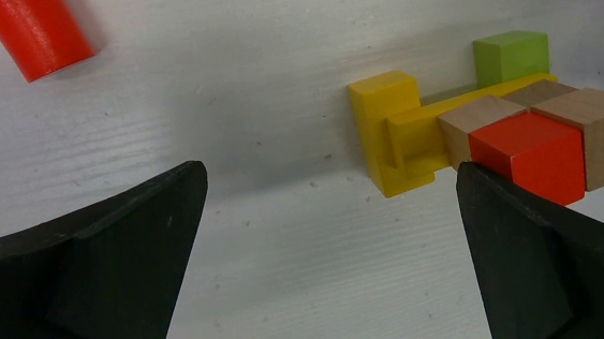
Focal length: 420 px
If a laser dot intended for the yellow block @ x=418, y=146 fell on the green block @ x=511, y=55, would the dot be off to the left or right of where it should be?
right
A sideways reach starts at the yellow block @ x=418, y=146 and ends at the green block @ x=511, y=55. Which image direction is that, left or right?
right
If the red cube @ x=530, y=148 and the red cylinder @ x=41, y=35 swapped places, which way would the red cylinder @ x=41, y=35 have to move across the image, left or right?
right
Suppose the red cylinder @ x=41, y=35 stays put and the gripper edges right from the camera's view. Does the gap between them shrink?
no
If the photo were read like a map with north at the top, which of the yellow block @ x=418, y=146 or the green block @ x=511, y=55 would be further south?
the yellow block
